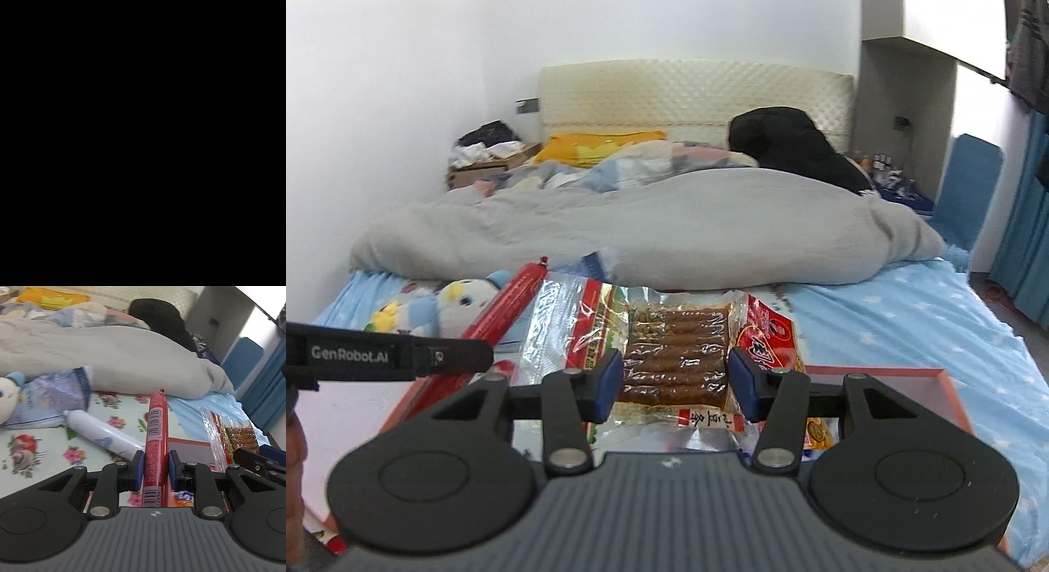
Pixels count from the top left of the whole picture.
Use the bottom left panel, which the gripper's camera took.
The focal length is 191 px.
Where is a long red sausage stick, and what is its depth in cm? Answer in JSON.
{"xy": [156, 434], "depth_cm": 16.2}
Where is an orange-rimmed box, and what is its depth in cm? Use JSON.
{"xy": [189, 442], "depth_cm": 46.0}
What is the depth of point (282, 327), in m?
1.22
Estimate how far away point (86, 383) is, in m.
0.48
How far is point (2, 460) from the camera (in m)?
0.31
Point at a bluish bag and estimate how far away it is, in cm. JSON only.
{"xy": [55, 400], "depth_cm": 45.6}
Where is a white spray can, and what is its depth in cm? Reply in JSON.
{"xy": [103, 435], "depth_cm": 45.1}
